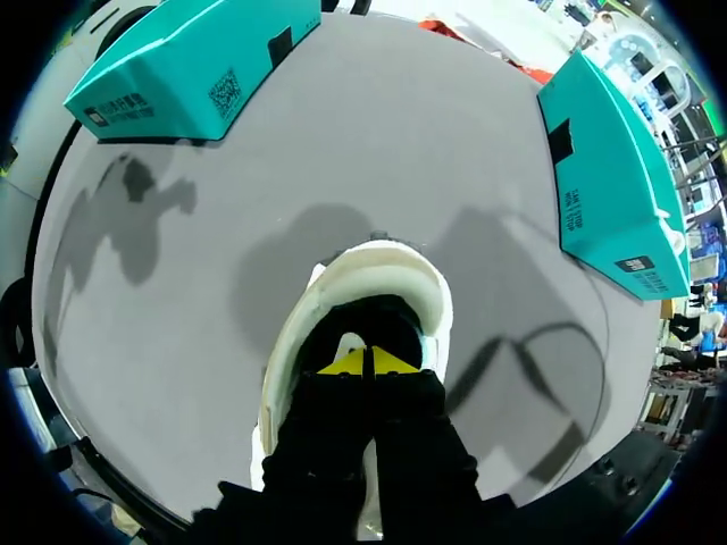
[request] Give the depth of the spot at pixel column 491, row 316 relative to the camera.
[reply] 19.6 cm
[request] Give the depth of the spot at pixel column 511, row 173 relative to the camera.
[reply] 22.5 cm
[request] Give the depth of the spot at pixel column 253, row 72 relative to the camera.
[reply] 18.5 cm
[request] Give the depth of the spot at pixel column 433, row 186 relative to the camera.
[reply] 21.0 cm
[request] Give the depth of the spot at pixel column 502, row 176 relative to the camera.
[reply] 22.2 cm
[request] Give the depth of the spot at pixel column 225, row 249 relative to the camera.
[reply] 18.1 cm
